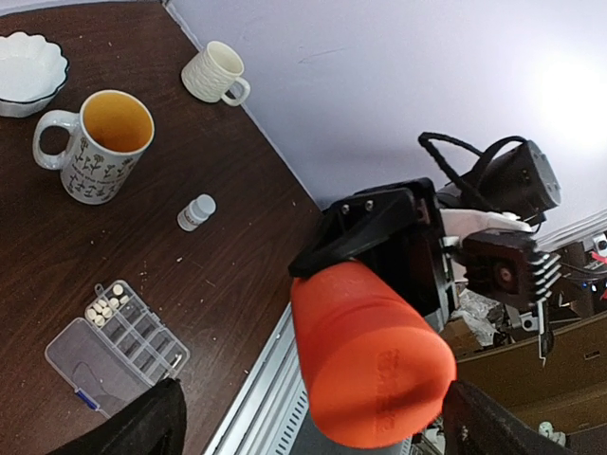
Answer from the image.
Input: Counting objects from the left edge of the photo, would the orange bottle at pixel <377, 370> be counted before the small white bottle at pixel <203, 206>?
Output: no
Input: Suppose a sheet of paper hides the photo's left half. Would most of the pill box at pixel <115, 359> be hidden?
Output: yes
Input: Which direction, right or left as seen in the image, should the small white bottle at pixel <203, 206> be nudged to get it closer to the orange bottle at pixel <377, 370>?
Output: right
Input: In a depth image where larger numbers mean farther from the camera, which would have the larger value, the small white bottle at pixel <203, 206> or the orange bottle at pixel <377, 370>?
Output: the small white bottle
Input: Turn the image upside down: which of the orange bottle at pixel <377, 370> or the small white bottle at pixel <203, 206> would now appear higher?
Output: the orange bottle
